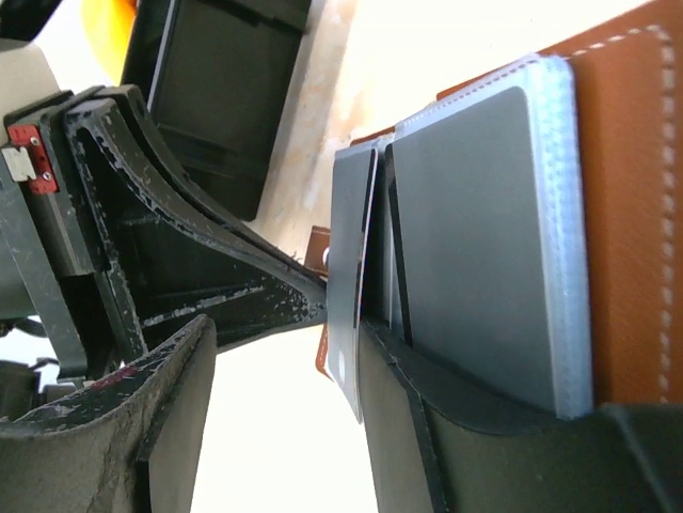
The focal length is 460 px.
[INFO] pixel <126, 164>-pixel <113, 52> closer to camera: pixel <126, 164>
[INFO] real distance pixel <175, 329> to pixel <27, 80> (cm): 9.7
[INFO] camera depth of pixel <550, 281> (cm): 7.3
